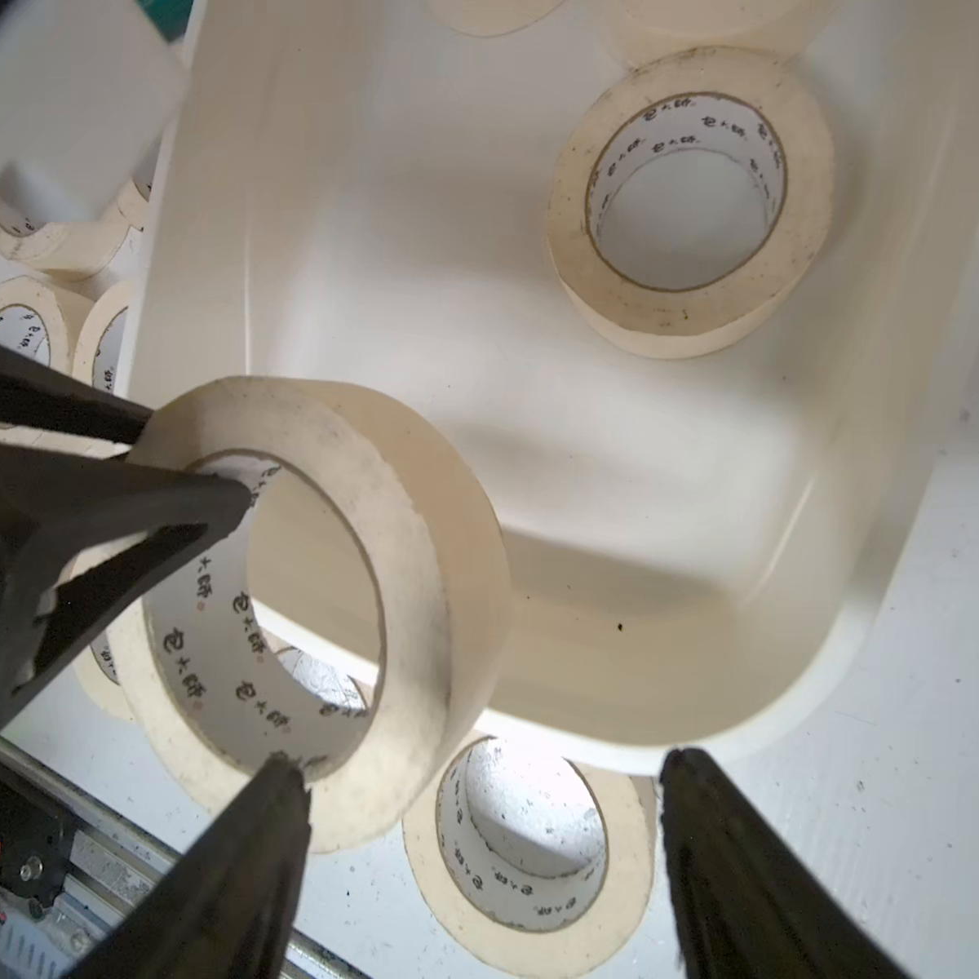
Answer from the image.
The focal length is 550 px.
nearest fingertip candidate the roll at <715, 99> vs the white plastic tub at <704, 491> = The white plastic tub
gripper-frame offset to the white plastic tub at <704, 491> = Right by 0.108 m, down by 0.031 m and forward by 0.167 m
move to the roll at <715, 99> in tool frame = Right by 0.103 m, up by 0.119 m and forward by 0.217 m
